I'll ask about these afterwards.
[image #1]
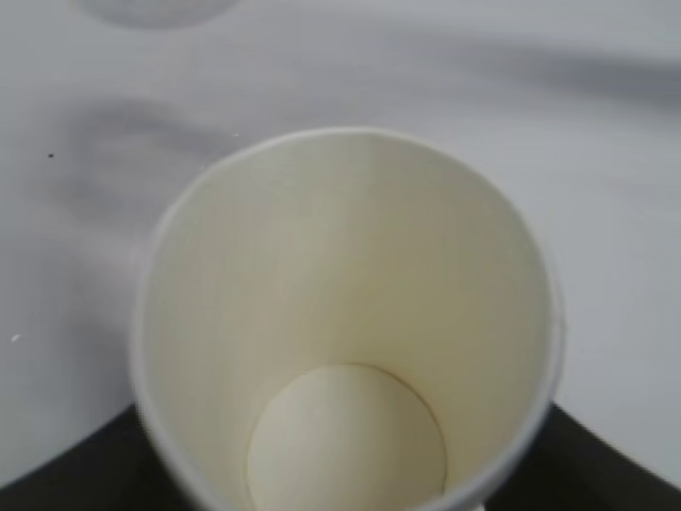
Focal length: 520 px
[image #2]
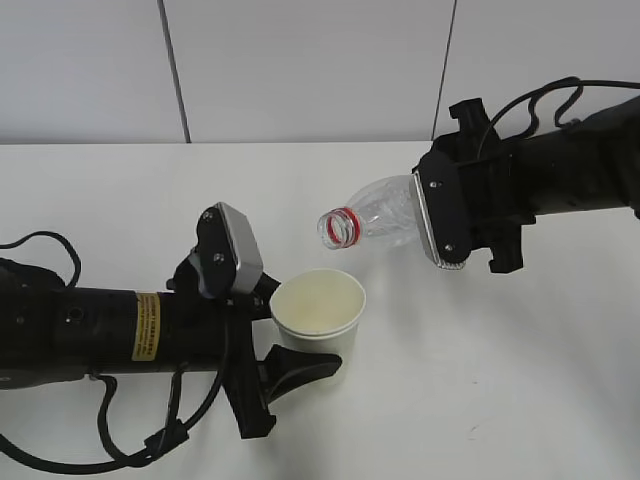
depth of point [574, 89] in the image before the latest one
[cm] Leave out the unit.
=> 32.1
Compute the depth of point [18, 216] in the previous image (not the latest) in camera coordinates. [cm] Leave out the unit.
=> 25.4
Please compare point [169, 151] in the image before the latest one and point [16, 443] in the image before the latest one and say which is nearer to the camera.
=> point [16, 443] in the image before the latest one
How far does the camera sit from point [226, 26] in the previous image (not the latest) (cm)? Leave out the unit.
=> 38.0
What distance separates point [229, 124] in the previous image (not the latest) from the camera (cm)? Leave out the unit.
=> 30.4
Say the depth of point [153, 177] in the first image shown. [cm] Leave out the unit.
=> 27.2
